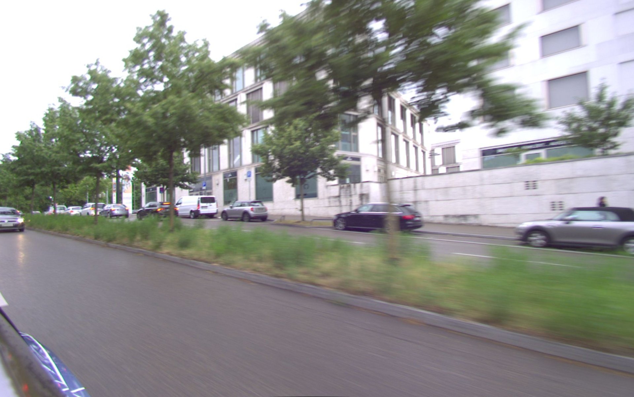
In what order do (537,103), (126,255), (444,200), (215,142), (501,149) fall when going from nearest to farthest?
(537,103), (126,255), (215,142), (444,200), (501,149)

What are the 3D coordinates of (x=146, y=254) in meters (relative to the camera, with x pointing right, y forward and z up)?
(-4.69, 9.30, -1.56)

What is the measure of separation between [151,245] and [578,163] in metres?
19.3

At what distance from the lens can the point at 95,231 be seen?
14.6 metres

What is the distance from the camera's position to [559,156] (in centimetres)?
1742

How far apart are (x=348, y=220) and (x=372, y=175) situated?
14.3 m

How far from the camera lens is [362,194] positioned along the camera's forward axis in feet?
80.4

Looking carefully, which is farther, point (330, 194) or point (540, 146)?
point (330, 194)

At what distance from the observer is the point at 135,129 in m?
9.82

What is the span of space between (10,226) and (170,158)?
51.2ft

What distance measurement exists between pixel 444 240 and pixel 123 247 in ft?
38.0

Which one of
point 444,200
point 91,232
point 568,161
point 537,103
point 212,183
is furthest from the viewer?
point 212,183

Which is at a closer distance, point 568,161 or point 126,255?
point 126,255

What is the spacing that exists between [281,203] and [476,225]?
55.5ft

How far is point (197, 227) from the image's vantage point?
1036 cm

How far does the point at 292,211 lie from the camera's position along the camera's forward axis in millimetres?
29342

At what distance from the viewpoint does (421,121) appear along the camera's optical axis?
23.2 feet

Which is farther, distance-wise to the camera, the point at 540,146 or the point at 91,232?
the point at 540,146

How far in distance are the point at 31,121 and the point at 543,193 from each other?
105ft

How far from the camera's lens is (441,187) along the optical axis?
67.9ft

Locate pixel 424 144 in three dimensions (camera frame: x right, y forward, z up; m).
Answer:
(16.42, 48.20, 7.54)

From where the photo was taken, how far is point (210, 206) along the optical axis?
2677 cm

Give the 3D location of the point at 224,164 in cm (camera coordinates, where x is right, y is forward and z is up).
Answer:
(-974, 3667, 351)
